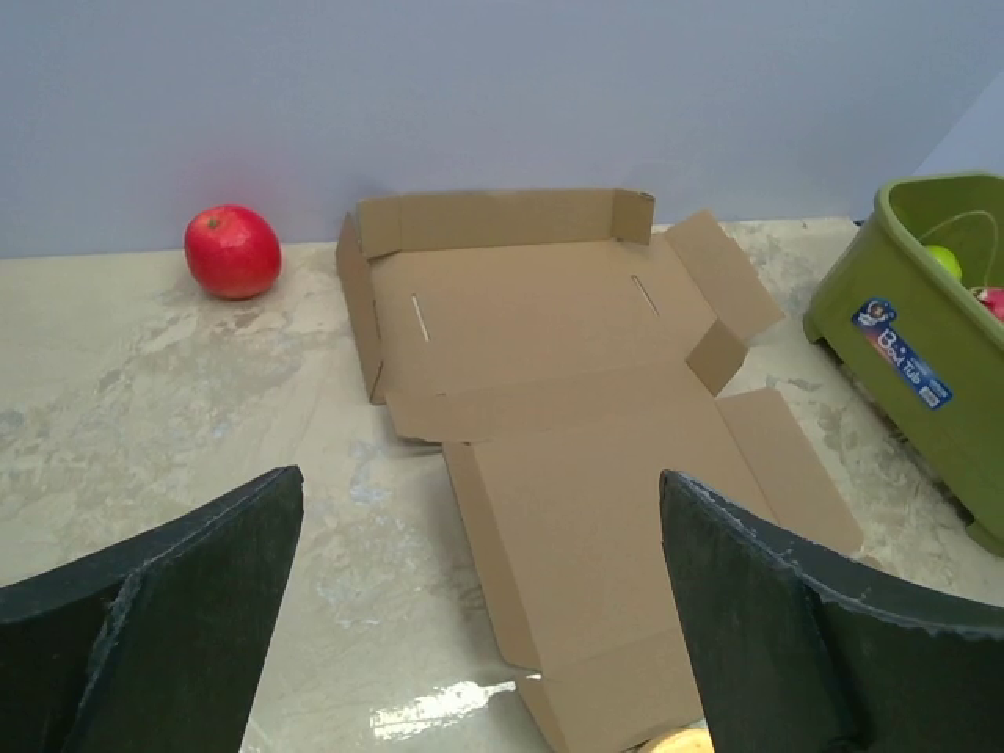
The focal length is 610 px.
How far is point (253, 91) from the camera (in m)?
0.478
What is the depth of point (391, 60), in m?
0.494
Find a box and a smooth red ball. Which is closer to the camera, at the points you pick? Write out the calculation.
Box: at (556, 341), depth ≈ 60.6 cm
Smooth red ball: at (231, 247), depth ≈ 50.2 cm
Comparison: 50.2 < 60.6
Closer to the camera: smooth red ball
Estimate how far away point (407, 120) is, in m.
0.541
